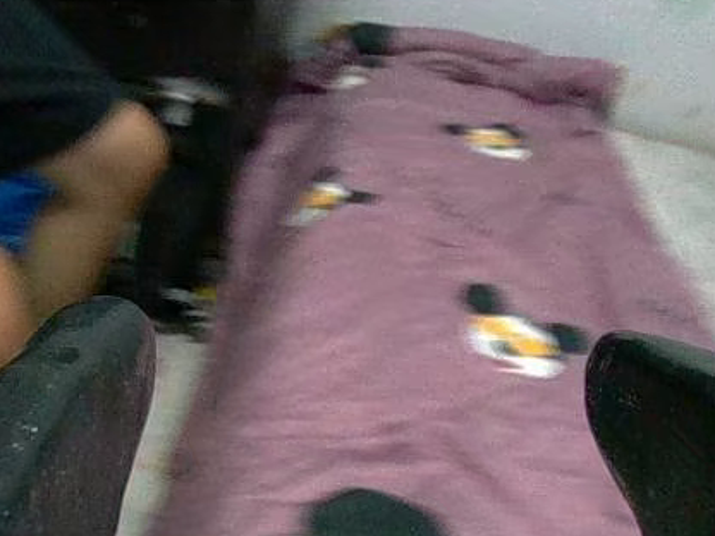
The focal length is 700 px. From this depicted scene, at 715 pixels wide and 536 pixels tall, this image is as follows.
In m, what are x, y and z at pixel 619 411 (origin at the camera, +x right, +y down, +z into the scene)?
(0.036, 0.020, 0.096)

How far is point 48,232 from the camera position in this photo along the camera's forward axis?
2.889 feet

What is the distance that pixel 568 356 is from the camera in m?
0.72

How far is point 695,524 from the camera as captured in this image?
77mm

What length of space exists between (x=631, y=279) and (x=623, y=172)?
34.0 centimetres

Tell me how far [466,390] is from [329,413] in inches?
5.34

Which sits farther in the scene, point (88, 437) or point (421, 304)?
point (421, 304)

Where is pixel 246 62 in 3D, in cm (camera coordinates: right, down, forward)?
(-16.7, -30.5, 105.7)

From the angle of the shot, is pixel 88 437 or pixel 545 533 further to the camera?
pixel 545 533

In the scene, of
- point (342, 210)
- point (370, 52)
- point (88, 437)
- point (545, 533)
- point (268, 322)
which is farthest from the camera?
point (370, 52)

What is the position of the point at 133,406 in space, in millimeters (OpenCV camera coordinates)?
(-30, 19, 93)

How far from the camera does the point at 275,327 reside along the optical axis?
0.69m

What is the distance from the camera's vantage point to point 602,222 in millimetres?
979

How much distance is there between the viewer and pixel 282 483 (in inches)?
20.50

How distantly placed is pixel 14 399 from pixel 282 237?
2.710 ft

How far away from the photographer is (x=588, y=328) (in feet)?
2.50

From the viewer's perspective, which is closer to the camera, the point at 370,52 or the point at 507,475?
the point at 507,475

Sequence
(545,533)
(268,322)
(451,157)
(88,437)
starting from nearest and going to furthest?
(88,437) < (545,533) < (268,322) < (451,157)

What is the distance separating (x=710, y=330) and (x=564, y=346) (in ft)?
0.69

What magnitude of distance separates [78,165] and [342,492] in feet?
1.75

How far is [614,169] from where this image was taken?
3.786 feet

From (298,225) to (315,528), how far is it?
453 mm

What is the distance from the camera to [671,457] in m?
0.08
